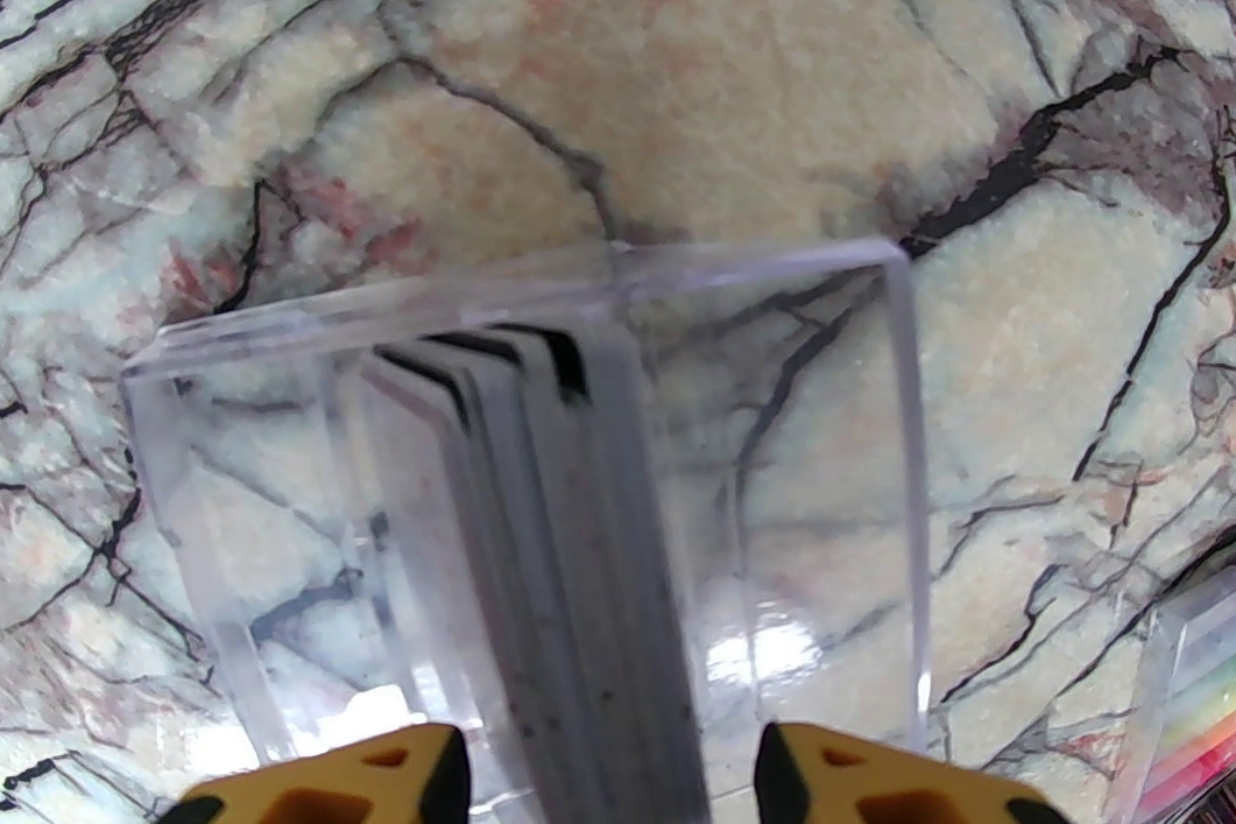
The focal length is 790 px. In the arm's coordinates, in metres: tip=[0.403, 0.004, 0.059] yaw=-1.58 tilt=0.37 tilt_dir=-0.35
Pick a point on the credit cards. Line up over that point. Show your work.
Credit cards: pixel (601, 523)
Going straight down, the gripper lands at: (640, 699)
Error right in the image ≈ -0.004 m
Error up in the image ≈ 0.026 m
Image right, in the arm's axes = (cos(yaw), sin(yaw)) = (cos(-1.58), sin(-1.58)) = (-0.009, -1.000)
Image up, in the arm's axes = (-sin(yaw), cos(yaw)) = (1.000, -0.009)
Move = error right × image right + error up × image up = -0.004 × (-0.009, -1.000) + 0.026 × (1.000, -0.009) = (0.026, 0.004) m
Goal = tip + move = (0.403, 0.004) + (0.026, 0.004) = (0.429, 0.008) m
Distance to move = √(0.026² + 0.004²) = 0.026 m
Lined up to begin with (within 0.02 m)? 0.026 ≥ 0.02, so no
